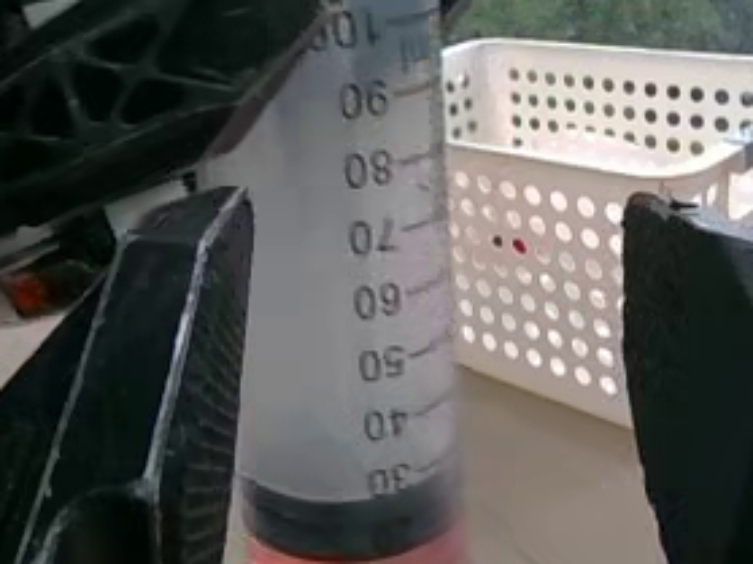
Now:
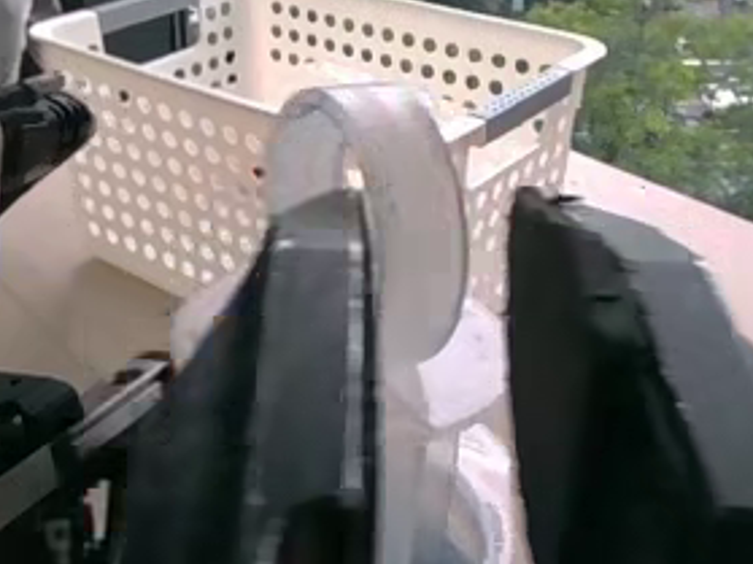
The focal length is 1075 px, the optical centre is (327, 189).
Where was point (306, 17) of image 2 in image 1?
[544, 80]
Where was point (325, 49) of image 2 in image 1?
[566, 110]
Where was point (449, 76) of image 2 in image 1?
[696, 121]
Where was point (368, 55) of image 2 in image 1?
[610, 110]
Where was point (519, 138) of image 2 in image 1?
out of view
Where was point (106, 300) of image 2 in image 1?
hidden
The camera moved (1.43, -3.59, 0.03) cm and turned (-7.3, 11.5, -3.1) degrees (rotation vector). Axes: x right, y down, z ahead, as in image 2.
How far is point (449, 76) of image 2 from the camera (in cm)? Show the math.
Same point in image 1: (696, 121)
Lens distortion: small
Corrected for the turn = (696, 121) rotated by (7.3, -11.5, 3.1) degrees = (478, 2)
Disparity in y = 2 - 76 = -74 px
Pixels from centre = 2 - 189 = -187 px
Depth = (focal length * move down - pixels from centre * move ahead) / disparity = (1075 * (-3.59) - (-187) * 0.03) / (-74) = (-3859.25 - (-5.61)) / (-74) = -3853.64 / (-74) = 52.1 cm
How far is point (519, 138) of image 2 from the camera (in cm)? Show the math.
Same point in image 1: out of view, so can't triangulate
Estimated depth ≈ 46.5 cm
